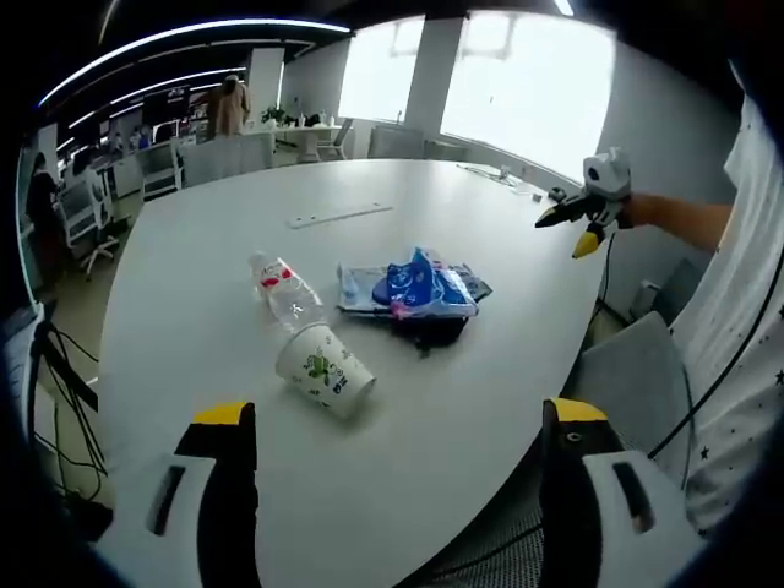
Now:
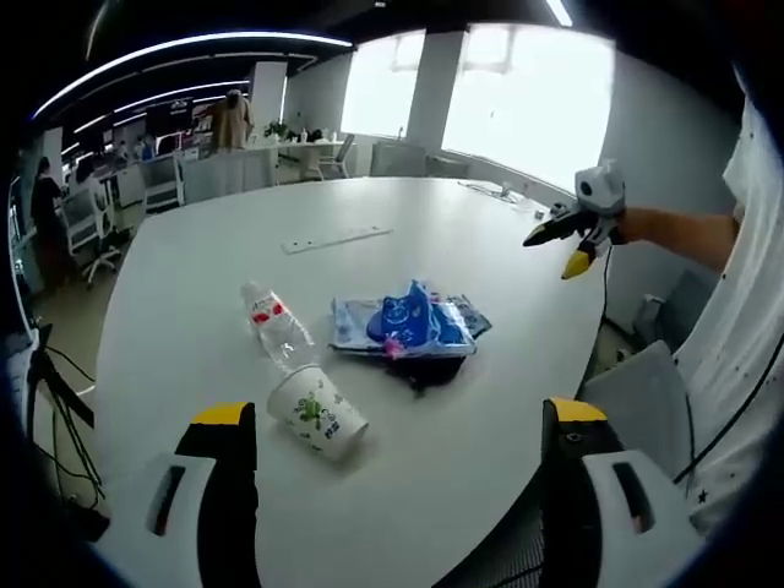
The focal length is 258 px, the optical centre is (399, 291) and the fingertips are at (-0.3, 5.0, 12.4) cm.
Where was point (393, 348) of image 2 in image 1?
[399, 308]
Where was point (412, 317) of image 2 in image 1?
[415, 282]
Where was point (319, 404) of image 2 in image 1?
[327, 360]
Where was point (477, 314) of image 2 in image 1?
[477, 280]
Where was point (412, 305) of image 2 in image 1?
[415, 271]
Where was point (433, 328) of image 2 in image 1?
[436, 289]
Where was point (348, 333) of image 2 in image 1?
[354, 297]
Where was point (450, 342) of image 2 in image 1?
[453, 302]
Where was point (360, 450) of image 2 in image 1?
[367, 406]
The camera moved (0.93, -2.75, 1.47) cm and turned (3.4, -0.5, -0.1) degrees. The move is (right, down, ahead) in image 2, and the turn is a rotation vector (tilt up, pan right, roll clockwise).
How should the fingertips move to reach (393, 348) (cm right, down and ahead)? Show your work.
In image 1: (399, 308)
Lens distortion: small
With the camera's turn undone = (399, 308) rotated by (-3.4, 0.5, 0.1) degrees = (401, 323)
Shift in y = 323 - 348 = -25 px
Pixels from centre = 323 - 291 = 32 px
Depth = (focal length · move down - pixels from centre · move ahead) / shift = (258 · (-2.75) - 32 · 1.47) / (-25) = (-709.5 - 47.04) / (-25) = -756.54 / (-25) = 30.3 cm
Right of the camera = (x - centre x) · depth / focal length = (393 - 399) · 30.3 / 258 = -0.7 cm
Down from the camera = (y - centre y) · depth / focal length = (348 - 291) · 30.3 / 258 = 6.7 cm
Offset = (right, down, depth) - fingertips = (-0.7, 6.7, 30.3) - (-0.3, 5.0, 12.4) = (-0.4, 1.7, 17.9) cm
Between the fingers? no
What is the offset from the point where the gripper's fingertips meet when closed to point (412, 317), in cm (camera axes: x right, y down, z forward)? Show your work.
In image 1: (415, 282)
Lens distortion: small
With the camera's turn undone = (415, 282) rotated by (-3.4, 0.5, 0.1) degrees = (417, 297)
Shift in y = 297 - 317 = -20 px
Pixels from centre = 297 - 291 = 6 px
Depth = (focal length · move down - pixels from centre · move ahead) / shift = (258 · (-2.75) - 6 · 1.47) / (-20) = (-709.5 - 8.82) / (-20) = -718.32 / (-20) = 35.9 cm
Right of the camera = (x - centre x) · depth / focal length = (412 - 399) · 35.9 / 258 = 1.8 cm
Down from the camera = (y - centre y) · depth / focal length = (317 - 291) · 35.9 / 258 = 3.6 cm
Offset = (right, down, depth) - fingertips = (1.8, 3.6, 35.9) - (-0.3, 5.0, 12.4) = (2.1, -1.4, 23.5) cm
Between the fingers? no
